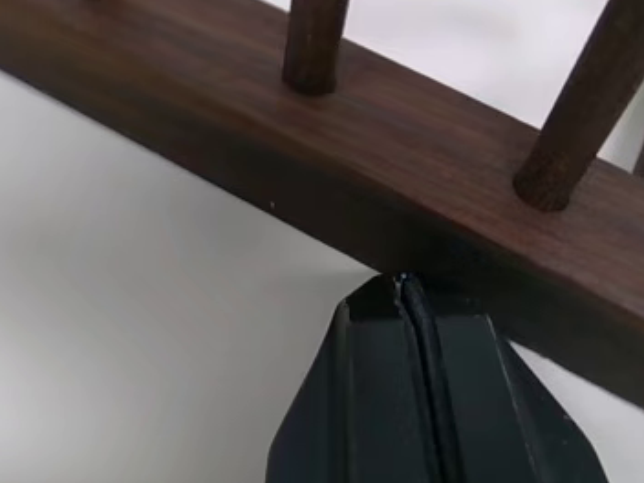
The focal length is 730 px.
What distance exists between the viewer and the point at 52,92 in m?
0.120

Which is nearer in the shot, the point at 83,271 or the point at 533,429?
the point at 533,429

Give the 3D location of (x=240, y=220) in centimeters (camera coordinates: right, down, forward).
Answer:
(-1.2, -0.3, 11.2)

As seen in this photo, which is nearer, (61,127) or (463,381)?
(463,381)

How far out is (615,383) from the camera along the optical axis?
0.099 m

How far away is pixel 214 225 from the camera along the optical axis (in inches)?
4.36

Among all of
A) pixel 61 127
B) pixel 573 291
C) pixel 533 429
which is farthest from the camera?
pixel 61 127

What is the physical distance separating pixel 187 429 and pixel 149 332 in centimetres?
1.5

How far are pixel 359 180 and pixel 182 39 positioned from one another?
34mm

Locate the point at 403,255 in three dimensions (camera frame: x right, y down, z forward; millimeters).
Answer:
(11, 2, 101)

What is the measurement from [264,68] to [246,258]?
0.091 ft

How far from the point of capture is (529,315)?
0.317 ft

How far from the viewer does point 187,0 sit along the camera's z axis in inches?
4.30

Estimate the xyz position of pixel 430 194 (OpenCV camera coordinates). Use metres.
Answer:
(0.014, -0.006, 0.093)

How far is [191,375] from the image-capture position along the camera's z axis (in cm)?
9.8

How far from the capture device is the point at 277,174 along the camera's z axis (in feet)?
0.339

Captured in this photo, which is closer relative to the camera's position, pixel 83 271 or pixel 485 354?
pixel 485 354

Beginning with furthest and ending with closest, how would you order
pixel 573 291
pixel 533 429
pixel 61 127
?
1. pixel 61 127
2. pixel 573 291
3. pixel 533 429

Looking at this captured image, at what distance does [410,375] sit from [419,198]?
1.13 inches

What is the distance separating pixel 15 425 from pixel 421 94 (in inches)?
2.75

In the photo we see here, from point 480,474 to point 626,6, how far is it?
0.049 m

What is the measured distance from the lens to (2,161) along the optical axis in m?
0.114

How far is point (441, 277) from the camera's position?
0.328 feet
